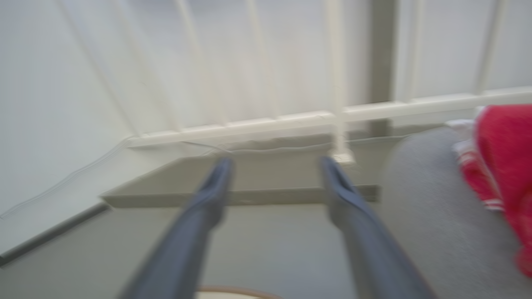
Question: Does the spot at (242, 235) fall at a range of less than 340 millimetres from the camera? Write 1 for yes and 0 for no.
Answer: 0

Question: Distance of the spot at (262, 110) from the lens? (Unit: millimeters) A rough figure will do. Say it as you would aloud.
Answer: One thousand twelve millimetres.

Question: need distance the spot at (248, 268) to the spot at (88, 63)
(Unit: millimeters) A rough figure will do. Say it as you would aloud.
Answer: Eight hundred eighty-five millimetres.

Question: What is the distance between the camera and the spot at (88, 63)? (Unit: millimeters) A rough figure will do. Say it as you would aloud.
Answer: Seven hundred fifty-two millimetres.

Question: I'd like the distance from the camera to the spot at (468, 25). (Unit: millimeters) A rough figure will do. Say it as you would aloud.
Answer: Six hundred eighty-eight millimetres.

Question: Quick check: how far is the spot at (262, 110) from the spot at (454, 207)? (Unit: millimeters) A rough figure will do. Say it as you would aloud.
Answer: Eight hundred thirty-one millimetres.

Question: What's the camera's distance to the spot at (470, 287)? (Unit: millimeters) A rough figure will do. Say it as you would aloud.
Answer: Two hundred six millimetres.

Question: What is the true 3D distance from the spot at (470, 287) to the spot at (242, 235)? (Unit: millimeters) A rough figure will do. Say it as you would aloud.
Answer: Five hundred seventy-seven millimetres.

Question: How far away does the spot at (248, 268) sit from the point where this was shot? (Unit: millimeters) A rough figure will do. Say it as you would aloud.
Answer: Five hundred ninety-eight millimetres.

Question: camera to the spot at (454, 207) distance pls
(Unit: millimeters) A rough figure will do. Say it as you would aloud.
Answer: Two hundred sixty-four millimetres.

